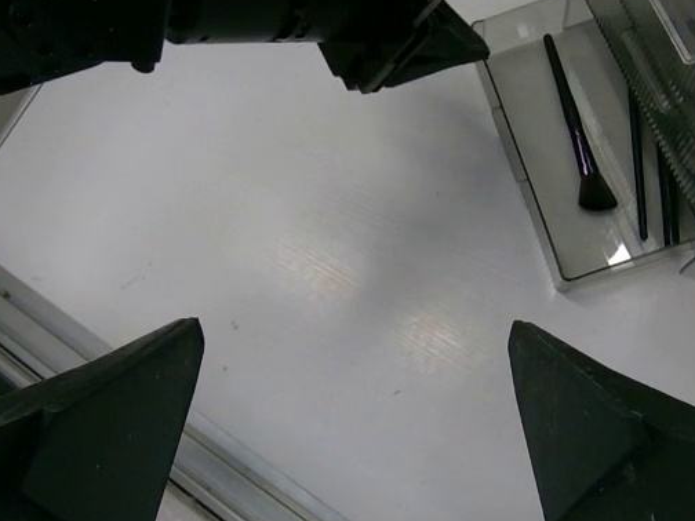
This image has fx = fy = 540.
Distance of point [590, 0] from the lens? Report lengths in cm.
40.9 cm from the camera.
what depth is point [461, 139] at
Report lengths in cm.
The depth is 49.6 cm.
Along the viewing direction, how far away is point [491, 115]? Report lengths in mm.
Estimated at 494 mm.
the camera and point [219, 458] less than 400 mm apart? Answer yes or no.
no
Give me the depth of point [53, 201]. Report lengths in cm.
Roughly 61.0 cm.
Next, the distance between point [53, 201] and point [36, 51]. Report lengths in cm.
~45.5 cm
